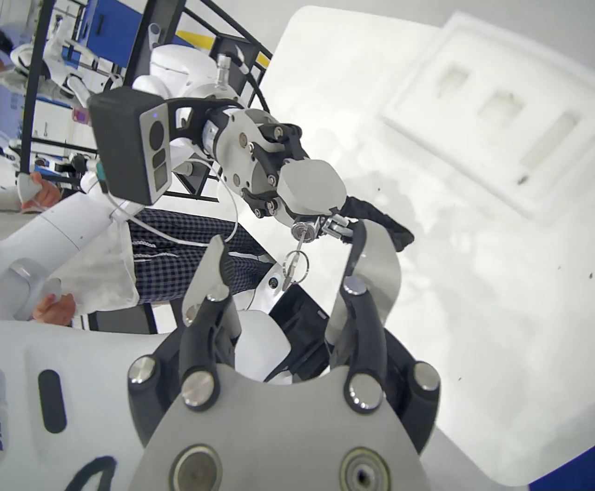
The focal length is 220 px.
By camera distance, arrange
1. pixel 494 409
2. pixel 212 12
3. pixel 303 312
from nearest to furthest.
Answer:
pixel 494 409 < pixel 303 312 < pixel 212 12

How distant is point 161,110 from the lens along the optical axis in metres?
0.138

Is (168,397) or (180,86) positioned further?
(180,86)

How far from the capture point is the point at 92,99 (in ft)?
0.376

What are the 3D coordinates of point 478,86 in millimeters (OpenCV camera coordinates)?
(309, -243, 327)

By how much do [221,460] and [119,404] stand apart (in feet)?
1.028

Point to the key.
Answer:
(300, 240)

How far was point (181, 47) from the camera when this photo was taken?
0.246m

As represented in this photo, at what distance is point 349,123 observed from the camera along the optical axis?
1.609 feet

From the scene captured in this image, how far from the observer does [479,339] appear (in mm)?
357

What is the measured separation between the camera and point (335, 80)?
50.7cm

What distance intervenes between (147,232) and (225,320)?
2.712 feet

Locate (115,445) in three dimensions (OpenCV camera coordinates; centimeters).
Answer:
(-18.3, 22.2, 21.2)

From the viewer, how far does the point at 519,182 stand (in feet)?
0.988

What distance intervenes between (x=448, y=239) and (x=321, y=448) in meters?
0.443

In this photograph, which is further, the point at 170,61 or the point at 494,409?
the point at 494,409

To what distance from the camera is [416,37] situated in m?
0.402

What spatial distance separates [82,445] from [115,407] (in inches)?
1.84
